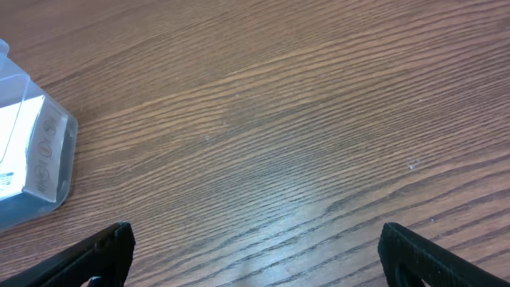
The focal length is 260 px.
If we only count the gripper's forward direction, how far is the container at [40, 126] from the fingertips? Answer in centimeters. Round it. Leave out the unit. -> 14
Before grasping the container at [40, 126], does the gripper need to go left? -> yes
